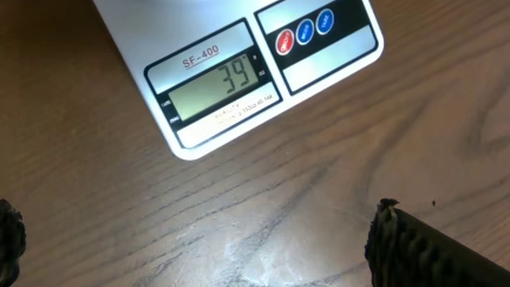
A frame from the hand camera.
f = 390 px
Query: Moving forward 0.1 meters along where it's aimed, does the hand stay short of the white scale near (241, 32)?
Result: Yes.
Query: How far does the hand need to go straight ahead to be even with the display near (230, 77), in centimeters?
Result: 13.7
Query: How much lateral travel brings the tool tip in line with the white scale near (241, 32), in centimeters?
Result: right 2.4
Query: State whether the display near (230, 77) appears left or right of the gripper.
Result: right
